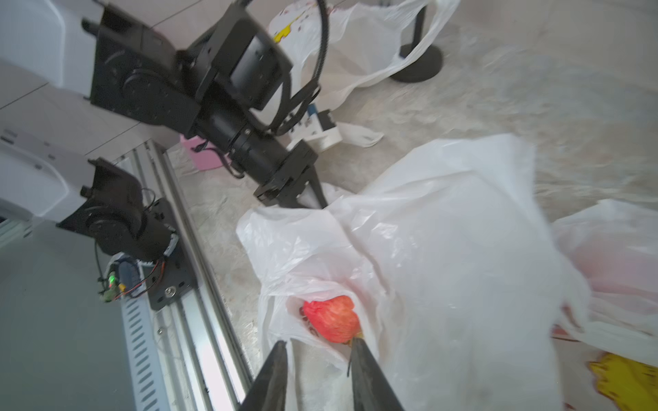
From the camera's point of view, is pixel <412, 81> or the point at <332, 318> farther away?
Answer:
pixel <412, 81>
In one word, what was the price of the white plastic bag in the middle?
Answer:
Unknown
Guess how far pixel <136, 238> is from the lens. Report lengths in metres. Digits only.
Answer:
0.296
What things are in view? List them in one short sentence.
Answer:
There are white plastic bags, a red item, a black and white robot arm, a metal rail, something yellow, something pink and dark gripper tips.
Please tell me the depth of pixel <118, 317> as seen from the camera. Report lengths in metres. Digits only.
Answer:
0.344
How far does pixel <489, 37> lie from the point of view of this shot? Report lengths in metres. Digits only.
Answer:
0.481
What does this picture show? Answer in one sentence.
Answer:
A robot's wrist camera looks down at a table with white plastic bags, one of them open with a red item inside, while a black and white robot arm reaches in from the left.
